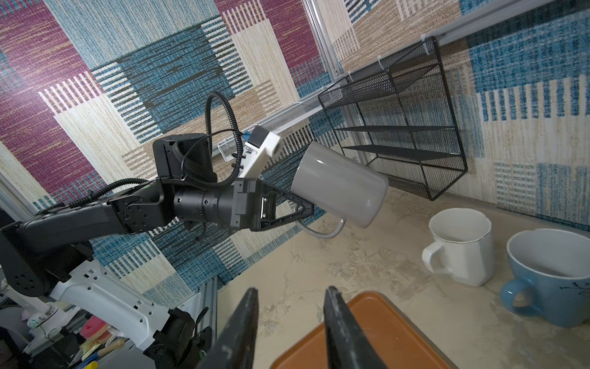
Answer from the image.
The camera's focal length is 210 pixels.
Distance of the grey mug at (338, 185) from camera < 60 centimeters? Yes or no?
Yes

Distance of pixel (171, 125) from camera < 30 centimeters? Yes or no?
No

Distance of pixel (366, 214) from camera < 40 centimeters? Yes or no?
Yes

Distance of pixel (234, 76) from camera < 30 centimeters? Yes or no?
No

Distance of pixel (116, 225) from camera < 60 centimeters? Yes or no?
Yes

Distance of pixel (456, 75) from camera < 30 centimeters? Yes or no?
No

